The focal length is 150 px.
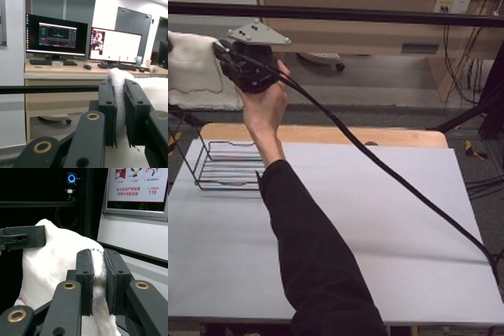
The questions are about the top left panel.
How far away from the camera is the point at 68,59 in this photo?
5.658ft

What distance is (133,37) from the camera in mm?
1716

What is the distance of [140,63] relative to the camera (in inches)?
76.73

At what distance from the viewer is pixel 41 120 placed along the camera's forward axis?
1865 mm

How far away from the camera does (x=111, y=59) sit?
1763 mm

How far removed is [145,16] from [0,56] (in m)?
5.077

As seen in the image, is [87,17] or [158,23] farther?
[158,23]

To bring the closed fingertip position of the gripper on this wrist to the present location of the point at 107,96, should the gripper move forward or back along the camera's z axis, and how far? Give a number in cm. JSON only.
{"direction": "back", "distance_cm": 2.5}

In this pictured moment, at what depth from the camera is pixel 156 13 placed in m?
4.980

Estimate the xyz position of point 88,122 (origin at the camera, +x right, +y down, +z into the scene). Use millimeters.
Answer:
(2, 17, 67)

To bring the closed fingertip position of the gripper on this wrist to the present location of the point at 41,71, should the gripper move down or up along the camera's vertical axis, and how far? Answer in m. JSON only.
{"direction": "up", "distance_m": 0.107}

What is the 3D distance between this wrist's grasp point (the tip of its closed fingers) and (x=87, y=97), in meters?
1.364

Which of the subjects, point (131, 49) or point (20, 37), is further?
point (131, 49)

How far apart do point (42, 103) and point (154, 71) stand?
1270mm

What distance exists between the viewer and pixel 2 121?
123.4 centimetres

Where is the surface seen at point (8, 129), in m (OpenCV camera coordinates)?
(-0.591, 0.364, 1.271)

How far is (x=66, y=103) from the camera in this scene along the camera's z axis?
4.646 feet

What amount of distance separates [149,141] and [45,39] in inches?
62.02

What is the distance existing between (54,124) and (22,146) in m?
0.495

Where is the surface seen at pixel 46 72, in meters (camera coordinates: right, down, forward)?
(-0.288, -0.091, 1.225)

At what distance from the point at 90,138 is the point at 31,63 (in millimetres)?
1406

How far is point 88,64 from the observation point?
5.276ft

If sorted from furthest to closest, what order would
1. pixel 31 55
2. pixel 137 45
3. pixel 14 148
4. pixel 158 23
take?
pixel 158 23, pixel 137 45, pixel 31 55, pixel 14 148

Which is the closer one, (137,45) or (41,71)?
(41,71)

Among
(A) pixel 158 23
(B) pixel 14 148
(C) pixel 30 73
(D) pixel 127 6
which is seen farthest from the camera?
(A) pixel 158 23

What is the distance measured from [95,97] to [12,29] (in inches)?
34.90

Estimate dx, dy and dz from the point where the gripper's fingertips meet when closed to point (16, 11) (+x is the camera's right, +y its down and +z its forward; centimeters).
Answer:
(-46.0, -48.0, 92.6)
